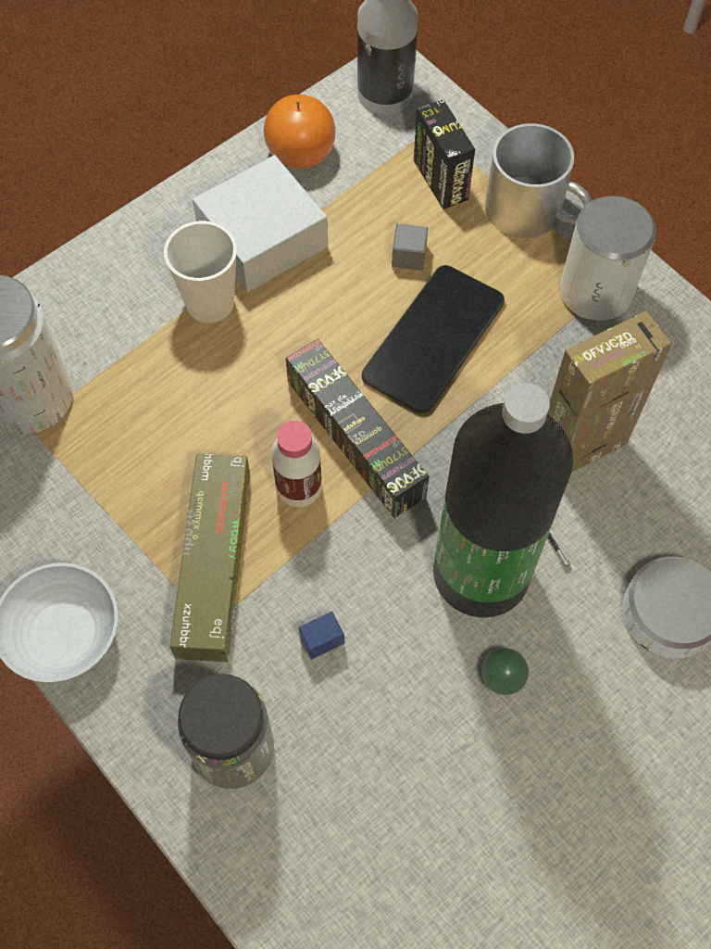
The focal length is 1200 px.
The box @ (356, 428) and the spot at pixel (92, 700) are 334mm apart.
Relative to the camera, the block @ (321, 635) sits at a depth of 1029mm.
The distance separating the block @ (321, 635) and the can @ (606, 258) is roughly 433mm.
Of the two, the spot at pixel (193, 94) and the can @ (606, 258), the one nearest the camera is the can @ (606, 258).
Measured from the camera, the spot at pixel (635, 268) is 1124mm away.
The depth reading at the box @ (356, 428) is 1094mm.
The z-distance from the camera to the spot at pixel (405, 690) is 1035mm.
